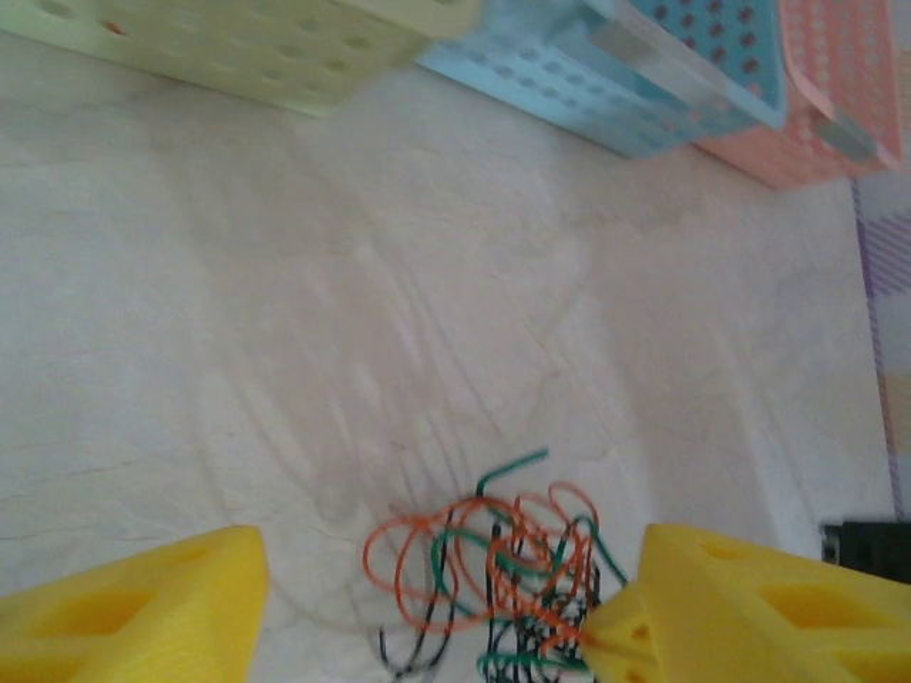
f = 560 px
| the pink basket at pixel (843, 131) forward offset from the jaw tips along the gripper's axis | 285 mm |
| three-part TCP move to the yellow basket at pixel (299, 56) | left 45 mm, up 77 mm, forward 122 mm |
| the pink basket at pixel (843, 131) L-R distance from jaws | right 237 mm |
